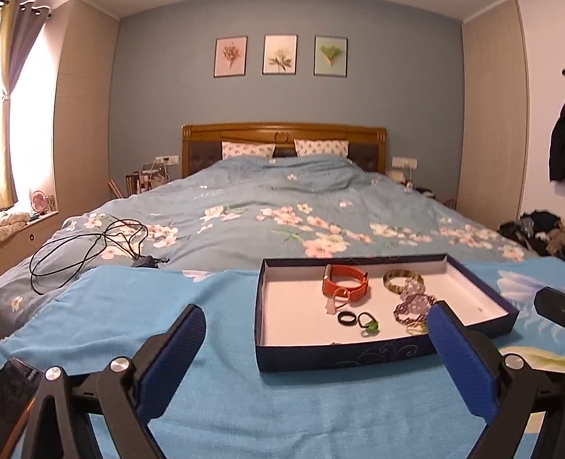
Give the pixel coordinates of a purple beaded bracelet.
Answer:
(410, 307)

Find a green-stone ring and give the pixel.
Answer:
[368, 326]

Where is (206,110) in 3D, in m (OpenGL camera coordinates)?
(-0.713, 1.064, -2.290)

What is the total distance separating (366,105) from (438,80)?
81.8cm

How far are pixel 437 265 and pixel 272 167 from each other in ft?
5.631

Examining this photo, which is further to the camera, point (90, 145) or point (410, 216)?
point (90, 145)

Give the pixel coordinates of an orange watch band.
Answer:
[345,285]

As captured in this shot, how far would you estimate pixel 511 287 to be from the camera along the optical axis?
0.325 meters

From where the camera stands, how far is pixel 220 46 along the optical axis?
2.096 metres

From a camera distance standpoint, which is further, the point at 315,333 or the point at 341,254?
the point at 341,254

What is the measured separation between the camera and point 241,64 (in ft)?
7.057

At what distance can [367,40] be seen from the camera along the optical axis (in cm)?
201.3

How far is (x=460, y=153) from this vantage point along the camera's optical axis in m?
2.274

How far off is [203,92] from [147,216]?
1703mm

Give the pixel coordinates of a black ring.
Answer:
[345, 317]

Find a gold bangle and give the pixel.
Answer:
[402, 281]

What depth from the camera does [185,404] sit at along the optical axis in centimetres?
18.3

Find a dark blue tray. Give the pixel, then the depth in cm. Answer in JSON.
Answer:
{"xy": [344, 355], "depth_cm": 22.2}

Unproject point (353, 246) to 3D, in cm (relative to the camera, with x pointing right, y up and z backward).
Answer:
(17.8, -4.3, -67.7)

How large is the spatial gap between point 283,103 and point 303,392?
2387 millimetres

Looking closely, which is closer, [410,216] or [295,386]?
[295,386]

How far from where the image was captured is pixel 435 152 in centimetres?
229.4

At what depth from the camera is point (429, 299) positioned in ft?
0.985
